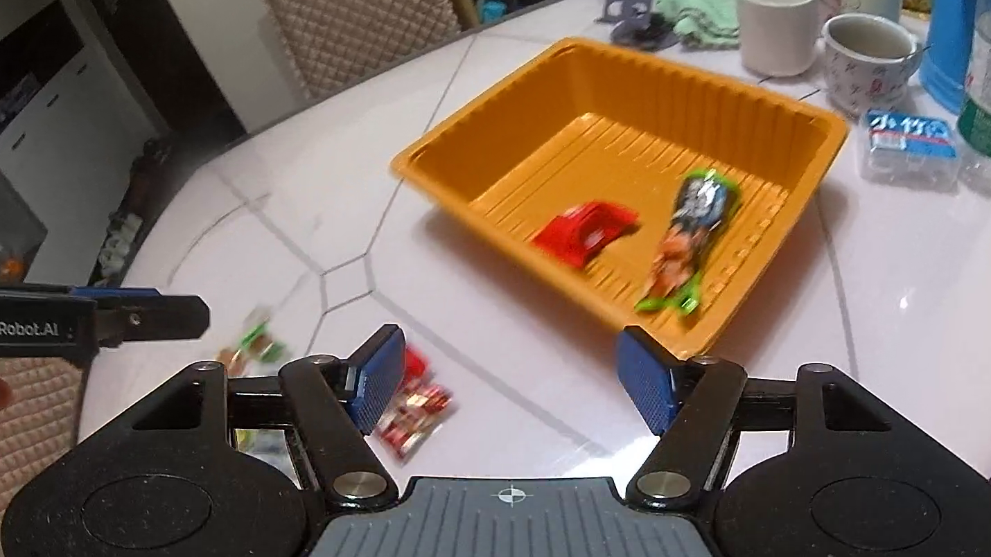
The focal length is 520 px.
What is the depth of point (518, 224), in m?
0.407
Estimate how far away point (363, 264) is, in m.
0.428
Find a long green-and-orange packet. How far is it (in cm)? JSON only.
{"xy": [689, 242], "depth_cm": 31.6}
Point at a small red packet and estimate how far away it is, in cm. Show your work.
Pixel: (585, 235)
Edge pixels: (569, 209), (600, 252)
Span in the image = sqrt((600 - 569)^2 + (252 - 209)^2) = 53 px
True span: about 3.8 cm
Distance = focal length * true span / span in the image = 520 * 3.8 / 53 = 37.3 cm
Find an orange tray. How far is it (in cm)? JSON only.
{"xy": [443, 155], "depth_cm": 41.4}
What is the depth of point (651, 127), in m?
0.432
